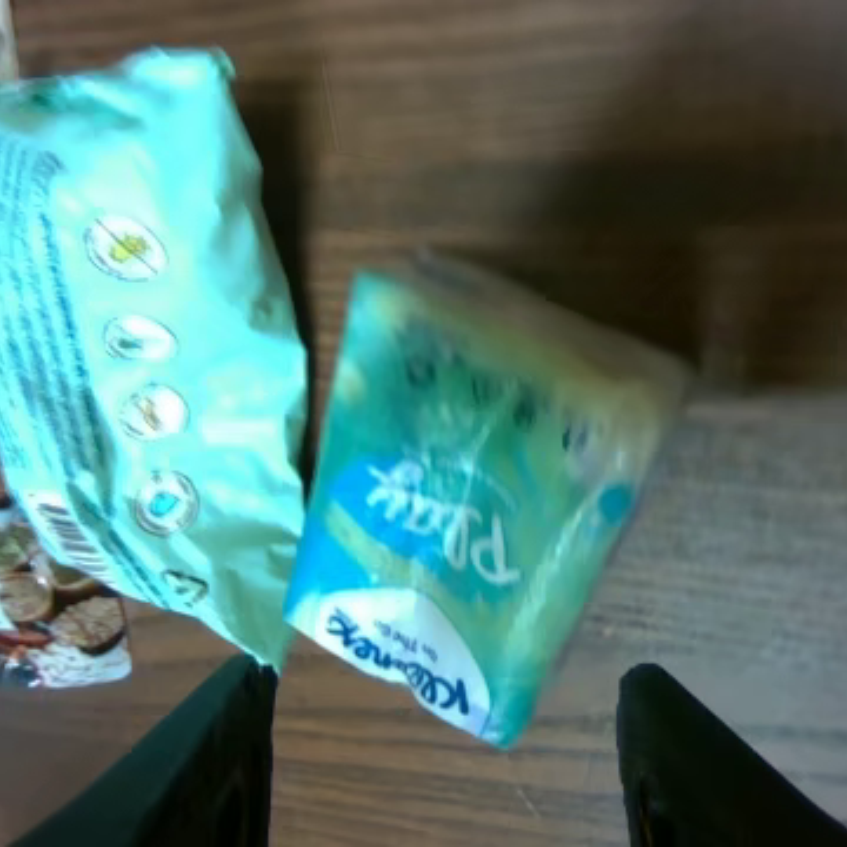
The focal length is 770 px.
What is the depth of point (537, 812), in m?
0.17
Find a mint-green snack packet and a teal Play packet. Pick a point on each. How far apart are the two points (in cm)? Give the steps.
Mint-green snack packet: pixel (107, 255), depth ≈ 11.9 cm
Teal Play packet: pixel (504, 408), depth ≈ 11.1 cm
Offset in the image plane ≈ 6.6 cm
Depth offset = 11.9 - 11.1 = 0.8 cm
Distance = sqrt(offset in the image plane^2 + depth offset^2) = sqrt(6.6^2 + 0.8^2) = 6.6 cm
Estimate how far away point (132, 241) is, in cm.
11.7
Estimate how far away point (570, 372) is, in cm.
10.6
